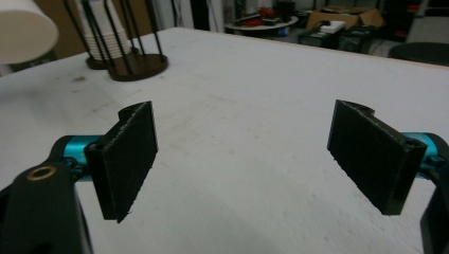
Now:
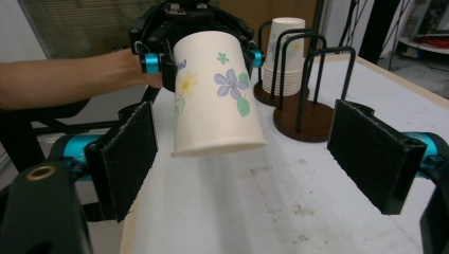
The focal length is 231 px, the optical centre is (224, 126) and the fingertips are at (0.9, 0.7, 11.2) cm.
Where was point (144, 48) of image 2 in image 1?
out of view
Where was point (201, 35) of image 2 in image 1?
out of view
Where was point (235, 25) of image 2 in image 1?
out of view
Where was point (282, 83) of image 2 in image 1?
[105, 46]
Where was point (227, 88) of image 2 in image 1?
out of view
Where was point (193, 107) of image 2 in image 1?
out of view
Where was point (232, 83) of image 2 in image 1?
out of view
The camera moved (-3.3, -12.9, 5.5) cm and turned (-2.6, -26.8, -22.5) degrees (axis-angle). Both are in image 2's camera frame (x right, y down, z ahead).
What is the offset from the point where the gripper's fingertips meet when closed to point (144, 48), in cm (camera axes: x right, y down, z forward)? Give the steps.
In image 1: out of view, so can't triangulate
Depth ≈ 18.5 cm
Right of the camera = (x − centre x) × depth ÷ focal length = (144 − 224) × 18.5 ÷ 231 = -6.4 cm
Down from the camera = (y − centre y) × depth ÷ focal length = (48 − 126) × 18.5 ÷ 231 = -6.2 cm
Offset = (right, down, depth) − fingertips = (-6.4, -6.2, 18.5) − (0.9, 0.7, 11.2) = (-7.3, -6.9, 7.3) cm
Between the fingers? no
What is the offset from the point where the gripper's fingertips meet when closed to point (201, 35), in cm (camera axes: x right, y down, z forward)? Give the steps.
In image 1: out of view, so can't triangulate
Depth ≈ 15.9 cm
Right of the camera = (x − centre x) × depth ÷ focal length = (201 − 224) × 15.9 ÷ 231 = -1.6 cm
Down from the camera = (y − centre y) × depth ÷ focal length = (35 − 126) × 15.9 ÷ 231 = -6.3 cm
Offset = (right, down, depth) − fingertips = (-1.6, -6.3, 15.9) − (0.9, 0.7, 11.2) = (-2.5, -7.0, 4.7) cm
Between the fingers? no
